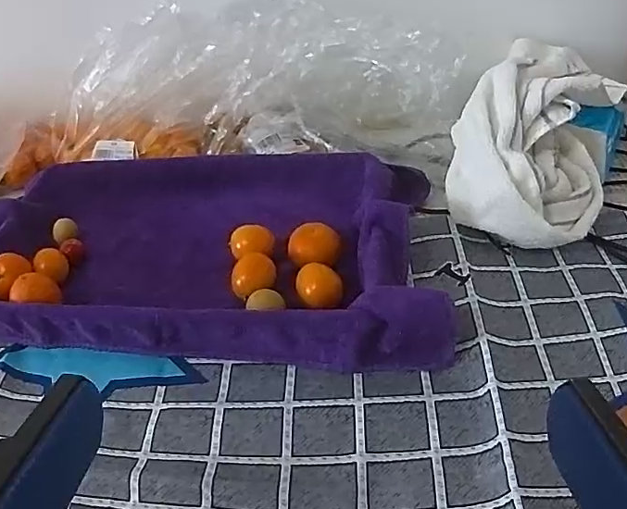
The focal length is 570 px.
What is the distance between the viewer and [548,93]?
434mm

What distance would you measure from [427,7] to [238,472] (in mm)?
515

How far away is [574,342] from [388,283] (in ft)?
0.442

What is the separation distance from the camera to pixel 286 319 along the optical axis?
0.358 meters

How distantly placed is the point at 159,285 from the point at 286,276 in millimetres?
100

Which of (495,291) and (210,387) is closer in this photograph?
(210,387)

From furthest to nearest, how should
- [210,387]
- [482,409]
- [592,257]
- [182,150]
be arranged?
[182,150] > [592,257] > [210,387] > [482,409]

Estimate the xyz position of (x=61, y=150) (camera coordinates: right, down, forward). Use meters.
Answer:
(-0.284, -0.114, 0.590)

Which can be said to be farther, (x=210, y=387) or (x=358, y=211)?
(x=358, y=211)

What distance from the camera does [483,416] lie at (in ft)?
1.044

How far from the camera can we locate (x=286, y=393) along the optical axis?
349 mm

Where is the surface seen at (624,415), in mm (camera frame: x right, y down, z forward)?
(188, 100, 301)

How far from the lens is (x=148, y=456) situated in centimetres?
31.7

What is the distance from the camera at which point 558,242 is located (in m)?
0.419

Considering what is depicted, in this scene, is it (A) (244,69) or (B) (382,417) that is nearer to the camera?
(B) (382,417)

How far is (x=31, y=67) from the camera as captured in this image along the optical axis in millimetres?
616

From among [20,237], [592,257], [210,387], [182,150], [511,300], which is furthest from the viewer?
[182,150]

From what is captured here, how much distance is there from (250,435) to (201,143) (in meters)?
0.351

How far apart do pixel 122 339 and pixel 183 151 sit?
0.255 m

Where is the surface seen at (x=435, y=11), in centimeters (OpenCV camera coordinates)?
(13.7, -27.1, 58.8)

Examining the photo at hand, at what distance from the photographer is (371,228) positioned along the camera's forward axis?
1.385 feet

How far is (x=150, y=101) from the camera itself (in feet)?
1.943

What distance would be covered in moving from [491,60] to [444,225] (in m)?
0.258
